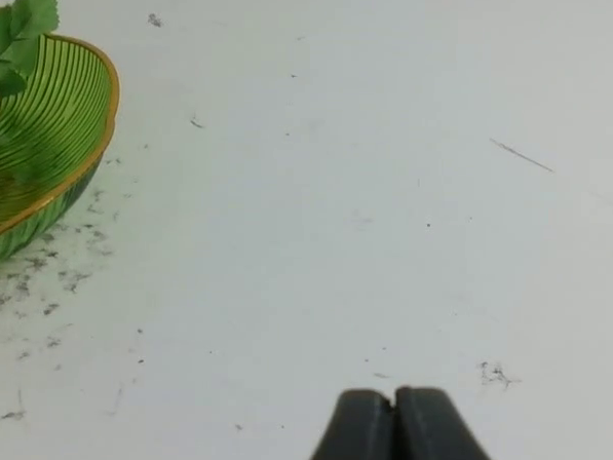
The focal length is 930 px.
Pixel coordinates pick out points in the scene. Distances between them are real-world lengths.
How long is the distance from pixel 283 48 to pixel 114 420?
29.0cm

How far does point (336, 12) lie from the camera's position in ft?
1.92

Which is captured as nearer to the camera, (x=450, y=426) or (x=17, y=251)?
(x=450, y=426)

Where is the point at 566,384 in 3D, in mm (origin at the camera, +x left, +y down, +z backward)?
(-91, 54, -323)

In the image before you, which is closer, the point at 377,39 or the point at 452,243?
the point at 452,243

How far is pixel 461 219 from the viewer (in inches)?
15.97

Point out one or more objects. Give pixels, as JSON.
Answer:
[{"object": "green plate", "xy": [34, 191]}]

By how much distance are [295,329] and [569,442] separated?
107 mm

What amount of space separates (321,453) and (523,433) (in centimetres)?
22.4

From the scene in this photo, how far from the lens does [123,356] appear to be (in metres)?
0.34

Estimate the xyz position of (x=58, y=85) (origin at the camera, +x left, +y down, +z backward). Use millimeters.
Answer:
(120, -70, -459)

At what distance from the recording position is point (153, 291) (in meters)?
0.37

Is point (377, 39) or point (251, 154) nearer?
point (251, 154)

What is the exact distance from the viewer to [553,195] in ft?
1.37

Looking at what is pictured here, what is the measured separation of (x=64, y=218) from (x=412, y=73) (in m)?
0.21

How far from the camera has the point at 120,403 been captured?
320mm

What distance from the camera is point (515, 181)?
16.87 inches

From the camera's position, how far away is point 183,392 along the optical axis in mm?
324
